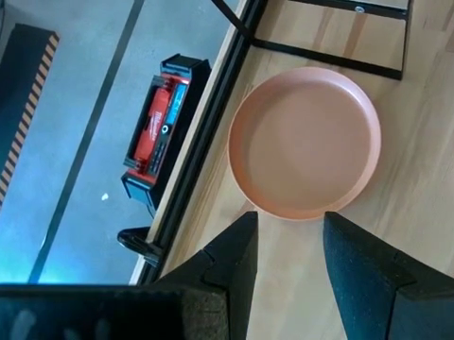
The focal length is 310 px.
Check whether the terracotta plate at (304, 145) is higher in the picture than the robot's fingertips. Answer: Yes
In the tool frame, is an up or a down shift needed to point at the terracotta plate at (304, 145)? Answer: Down
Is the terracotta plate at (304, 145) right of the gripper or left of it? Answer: Right
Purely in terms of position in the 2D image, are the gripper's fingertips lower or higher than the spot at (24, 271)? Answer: Higher
